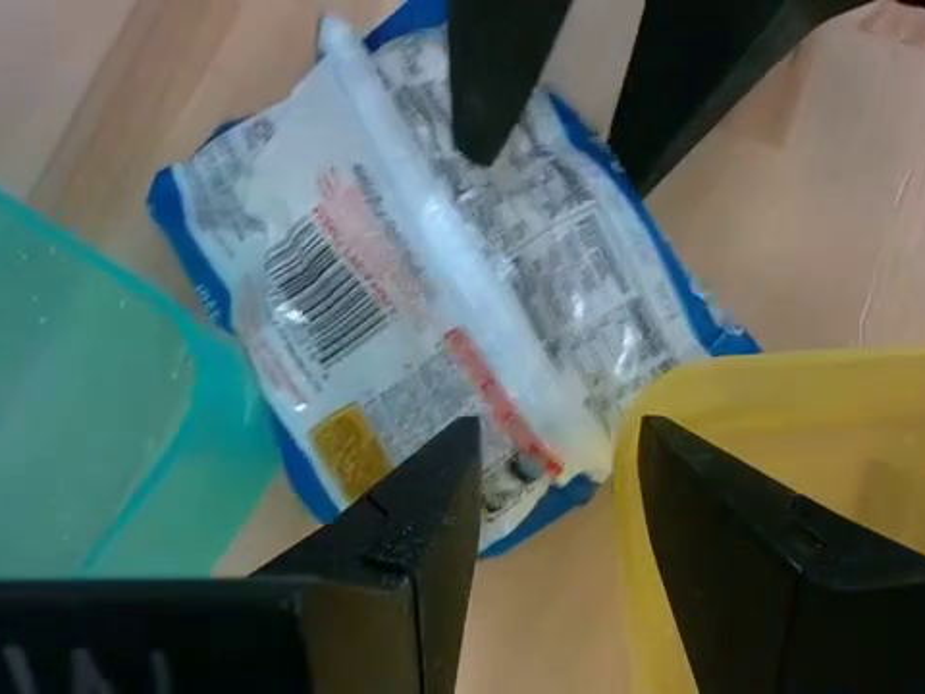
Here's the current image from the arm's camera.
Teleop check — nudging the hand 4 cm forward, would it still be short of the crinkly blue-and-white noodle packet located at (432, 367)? No
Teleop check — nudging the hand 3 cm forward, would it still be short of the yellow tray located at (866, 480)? Yes
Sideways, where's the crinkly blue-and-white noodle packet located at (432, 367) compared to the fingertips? The side-to-side move that centers the gripper on the crinkly blue-and-white noodle packet located at (432, 367) is 2.8 cm to the left.
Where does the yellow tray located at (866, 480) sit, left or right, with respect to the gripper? The yellow tray located at (866, 480) lies to the gripper's right.
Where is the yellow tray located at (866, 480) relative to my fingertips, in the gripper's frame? The TCP reaches the yellow tray located at (866, 480) after a tool-frame translation of 8.1 cm to the right, 3.4 cm down and 4.3 cm forward.
